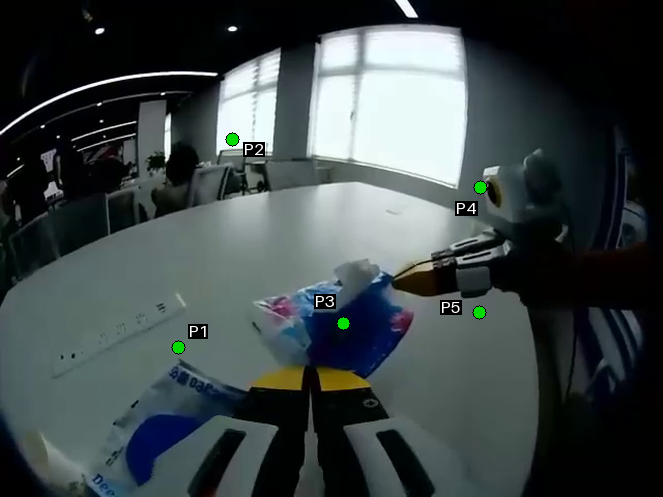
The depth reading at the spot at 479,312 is thirty-three centimetres.
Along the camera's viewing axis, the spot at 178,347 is twenty-four centimetres out.
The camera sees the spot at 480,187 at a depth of one hundred forty-five centimetres.
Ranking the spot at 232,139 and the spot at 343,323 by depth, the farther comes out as the spot at 232,139.
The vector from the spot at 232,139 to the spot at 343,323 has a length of four hundred forty centimetres.
